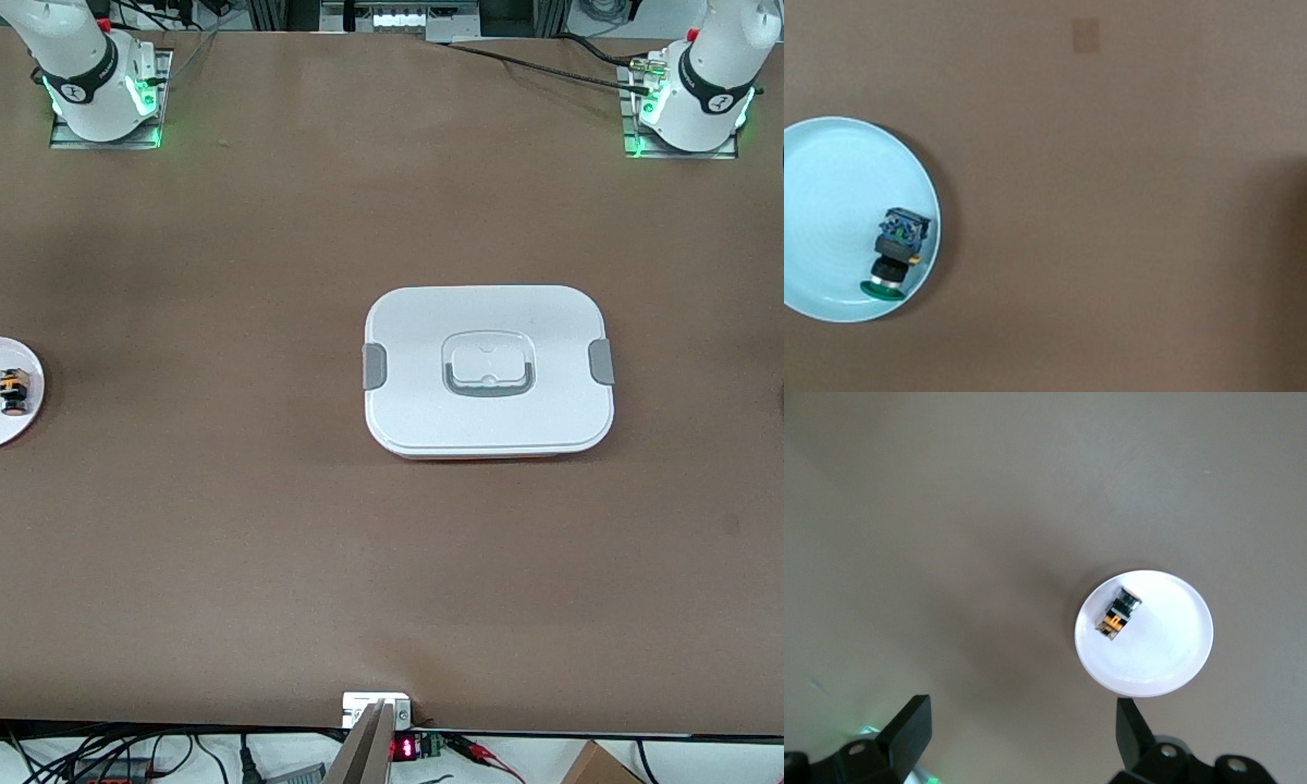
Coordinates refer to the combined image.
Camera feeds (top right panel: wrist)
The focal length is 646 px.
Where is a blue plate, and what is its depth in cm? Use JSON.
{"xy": [791, 233], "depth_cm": 59.0}
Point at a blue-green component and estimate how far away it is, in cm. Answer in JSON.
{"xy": [896, 248], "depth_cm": 55.9}
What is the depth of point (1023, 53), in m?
0.566
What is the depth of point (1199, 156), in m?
0.572
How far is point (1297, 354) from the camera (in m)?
0.592
